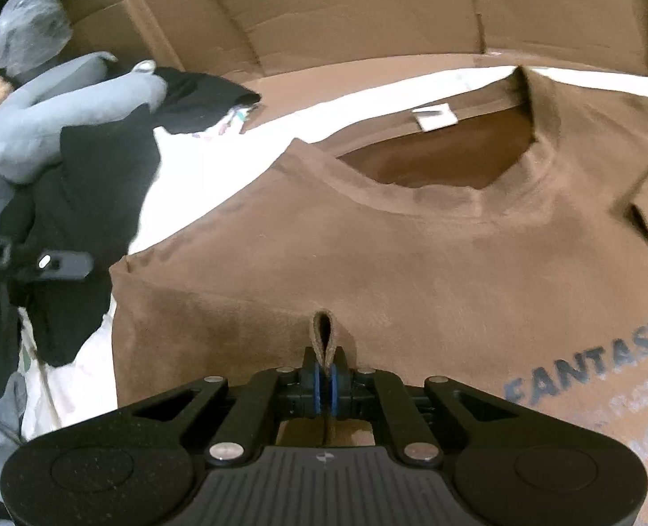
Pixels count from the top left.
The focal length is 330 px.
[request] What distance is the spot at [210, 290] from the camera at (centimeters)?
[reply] 20.4
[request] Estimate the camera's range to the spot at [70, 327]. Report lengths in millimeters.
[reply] 240
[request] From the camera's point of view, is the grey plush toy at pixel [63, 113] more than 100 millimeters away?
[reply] Yes
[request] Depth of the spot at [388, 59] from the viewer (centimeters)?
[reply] 33.2
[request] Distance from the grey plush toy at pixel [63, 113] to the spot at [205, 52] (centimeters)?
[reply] 25.1
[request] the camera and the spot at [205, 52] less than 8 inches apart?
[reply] No
